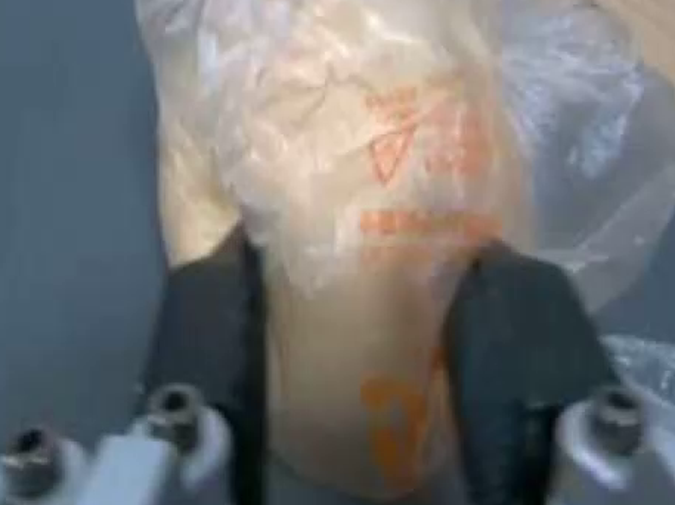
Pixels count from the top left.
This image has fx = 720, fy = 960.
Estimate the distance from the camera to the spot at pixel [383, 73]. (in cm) 11.5 centimeters from the camera.
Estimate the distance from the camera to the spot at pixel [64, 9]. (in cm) 19.5 centimeters from the camera.
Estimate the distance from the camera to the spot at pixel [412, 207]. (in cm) 11.1 centimeters from the camera.
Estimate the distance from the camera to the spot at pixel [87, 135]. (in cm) 17.4 centimeters from the camera.
